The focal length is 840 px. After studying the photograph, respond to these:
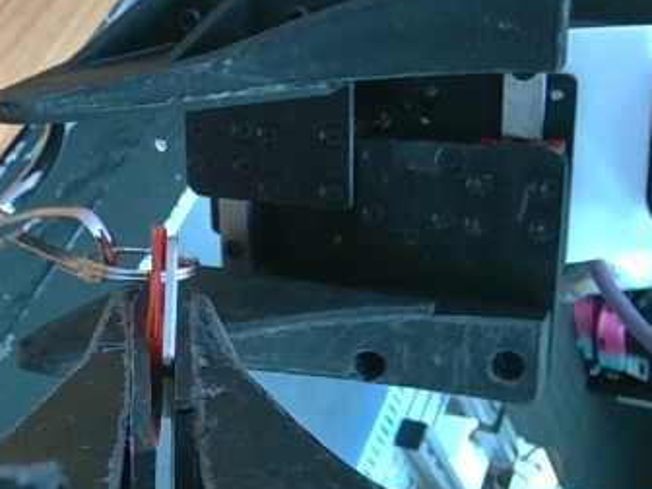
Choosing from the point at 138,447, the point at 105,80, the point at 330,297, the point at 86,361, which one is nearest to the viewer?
the point at 138,447

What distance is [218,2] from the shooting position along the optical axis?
21.1 cm

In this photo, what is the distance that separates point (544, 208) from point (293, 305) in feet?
0.200

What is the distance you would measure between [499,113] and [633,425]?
17.773 feet

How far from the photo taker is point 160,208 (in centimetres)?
51.8

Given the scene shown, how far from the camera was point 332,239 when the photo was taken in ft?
0.753

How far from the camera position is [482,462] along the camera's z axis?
1004 millimetres

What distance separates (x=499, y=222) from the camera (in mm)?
208

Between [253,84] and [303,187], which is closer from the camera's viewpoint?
[253,84]

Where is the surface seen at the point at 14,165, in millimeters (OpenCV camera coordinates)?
(-165, -42, 425)

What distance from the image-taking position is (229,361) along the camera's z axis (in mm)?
107

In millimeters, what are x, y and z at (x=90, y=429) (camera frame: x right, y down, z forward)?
(-24, 19, 82)

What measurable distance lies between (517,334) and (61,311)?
31.7 cm

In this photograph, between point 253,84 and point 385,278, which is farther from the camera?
point 385,278

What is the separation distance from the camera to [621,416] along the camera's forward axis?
16.418 ft

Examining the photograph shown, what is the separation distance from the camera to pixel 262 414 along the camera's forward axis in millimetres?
91

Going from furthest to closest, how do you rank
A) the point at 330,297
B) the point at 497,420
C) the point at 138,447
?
the point at 497,420
the point at 330,297
the point at 138,447

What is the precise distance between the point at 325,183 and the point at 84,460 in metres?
0.149

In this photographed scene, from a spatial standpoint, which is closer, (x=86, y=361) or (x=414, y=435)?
(x=86, y=361)

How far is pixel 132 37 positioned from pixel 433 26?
73mm

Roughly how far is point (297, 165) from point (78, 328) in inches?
2.81

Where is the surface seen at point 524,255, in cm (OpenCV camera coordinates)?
(4.5, 0.2, 20.8)

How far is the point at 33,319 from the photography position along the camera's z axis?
439mm
